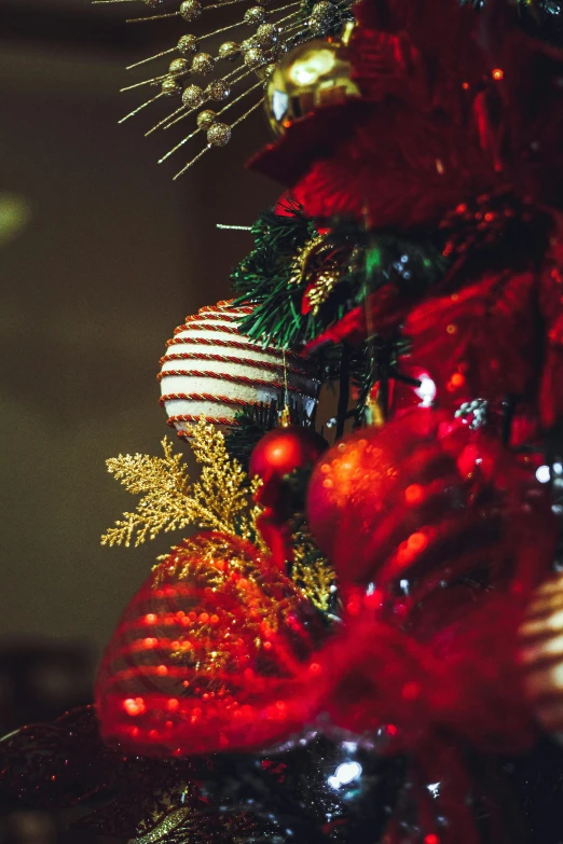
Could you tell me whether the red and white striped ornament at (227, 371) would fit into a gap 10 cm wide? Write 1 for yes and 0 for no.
1

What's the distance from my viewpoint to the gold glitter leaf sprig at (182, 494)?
About 65.6 cm.

